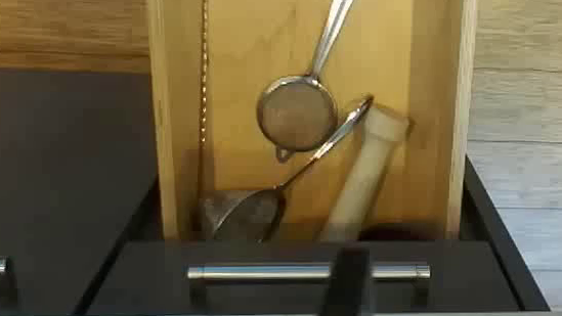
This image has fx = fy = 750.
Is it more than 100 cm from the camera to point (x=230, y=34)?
No.
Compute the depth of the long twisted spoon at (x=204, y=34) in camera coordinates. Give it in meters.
0.728 m.
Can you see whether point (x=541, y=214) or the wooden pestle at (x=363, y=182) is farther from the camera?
Point (x=541, y=214).
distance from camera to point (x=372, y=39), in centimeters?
71.6 cm.
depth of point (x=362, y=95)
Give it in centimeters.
73.4 cm.
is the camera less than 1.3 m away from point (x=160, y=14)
Yes.
